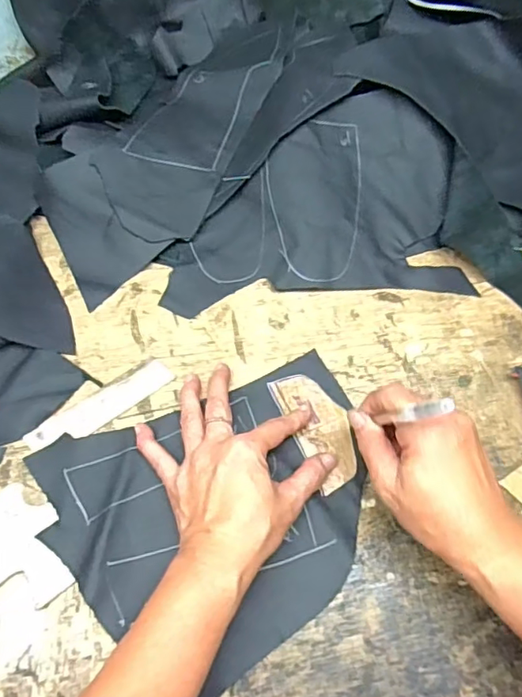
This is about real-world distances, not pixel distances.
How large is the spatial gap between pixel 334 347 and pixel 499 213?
0.180 metres

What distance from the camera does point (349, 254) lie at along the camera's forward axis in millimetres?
459

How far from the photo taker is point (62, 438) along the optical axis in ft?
1.307

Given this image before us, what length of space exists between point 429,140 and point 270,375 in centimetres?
25.3

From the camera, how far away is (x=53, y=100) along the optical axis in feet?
1.539

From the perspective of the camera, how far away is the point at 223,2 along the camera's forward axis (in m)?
0.519

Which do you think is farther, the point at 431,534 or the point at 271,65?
the point at 271,65

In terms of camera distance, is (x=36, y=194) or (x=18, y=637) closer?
(x=18, y=637)

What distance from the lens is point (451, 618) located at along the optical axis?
1.178ft

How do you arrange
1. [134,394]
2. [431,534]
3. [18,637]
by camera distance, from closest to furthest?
[431,534], [18,637], [134,394]

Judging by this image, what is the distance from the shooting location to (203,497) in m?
0.343

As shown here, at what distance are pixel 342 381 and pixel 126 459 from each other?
0.173 metres

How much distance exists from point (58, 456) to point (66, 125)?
27.7 cm

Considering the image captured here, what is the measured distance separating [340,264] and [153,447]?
0.213m

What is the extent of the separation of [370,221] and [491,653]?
1.086 ft

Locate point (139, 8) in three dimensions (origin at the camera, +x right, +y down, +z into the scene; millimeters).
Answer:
(-113, -317, 510)

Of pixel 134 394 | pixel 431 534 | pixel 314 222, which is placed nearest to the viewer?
pixel 431 534

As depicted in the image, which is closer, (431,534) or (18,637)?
(431,534)

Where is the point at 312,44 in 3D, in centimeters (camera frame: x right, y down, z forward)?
(4.6, -26.8, 48.3)

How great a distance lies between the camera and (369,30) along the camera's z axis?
19.37 inches

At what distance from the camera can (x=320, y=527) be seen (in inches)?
14.83

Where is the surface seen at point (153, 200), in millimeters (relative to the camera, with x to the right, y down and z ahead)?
(-91, -125, 464)

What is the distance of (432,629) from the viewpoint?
356mm
